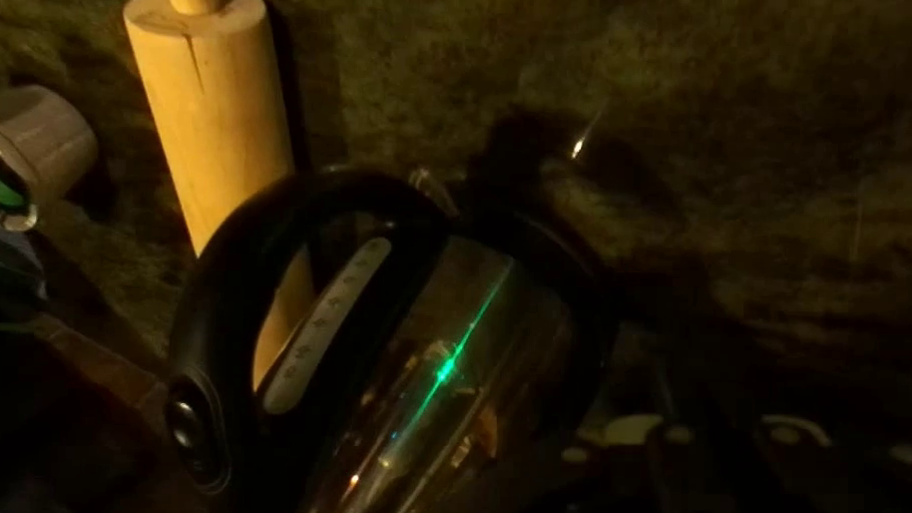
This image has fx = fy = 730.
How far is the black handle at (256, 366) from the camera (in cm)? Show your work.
Actual size ≈ 13.5 cm
Endpoints: (195, 477), (367, 171)
Size in pixels = √((367 - 195)² + (477 - 171)²) = 351 px
Distance = focal length · actual size / size in pixels = 730 · 13.5 / 351 = 28.1 cm
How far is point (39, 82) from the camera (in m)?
0.465
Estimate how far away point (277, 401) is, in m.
0.281
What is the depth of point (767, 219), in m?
0.352
